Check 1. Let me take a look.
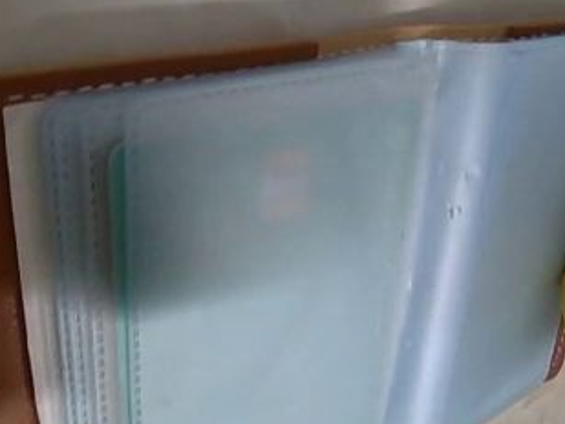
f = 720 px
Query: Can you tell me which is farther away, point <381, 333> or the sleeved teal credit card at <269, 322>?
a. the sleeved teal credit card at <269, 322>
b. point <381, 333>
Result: b.
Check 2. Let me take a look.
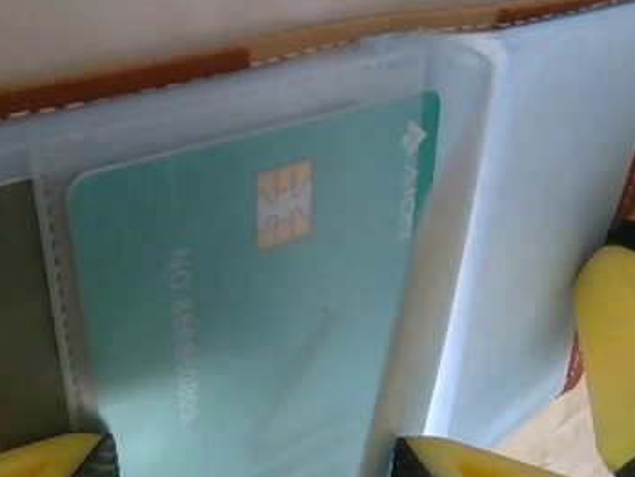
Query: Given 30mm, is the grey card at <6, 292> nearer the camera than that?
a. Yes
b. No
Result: b.
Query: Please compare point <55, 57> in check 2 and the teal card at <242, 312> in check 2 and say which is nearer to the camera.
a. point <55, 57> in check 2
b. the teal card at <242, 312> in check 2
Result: a.
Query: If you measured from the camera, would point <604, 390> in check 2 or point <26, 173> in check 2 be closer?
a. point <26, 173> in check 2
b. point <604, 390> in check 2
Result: a.
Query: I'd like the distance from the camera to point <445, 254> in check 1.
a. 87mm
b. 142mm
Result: b.
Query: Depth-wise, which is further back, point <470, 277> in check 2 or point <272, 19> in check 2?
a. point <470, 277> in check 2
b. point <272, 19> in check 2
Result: a.
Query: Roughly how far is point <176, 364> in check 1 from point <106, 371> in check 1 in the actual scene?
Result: 11mm
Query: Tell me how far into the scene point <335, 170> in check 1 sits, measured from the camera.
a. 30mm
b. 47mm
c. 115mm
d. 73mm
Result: c.
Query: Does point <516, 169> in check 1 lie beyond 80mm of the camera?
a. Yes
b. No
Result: a.
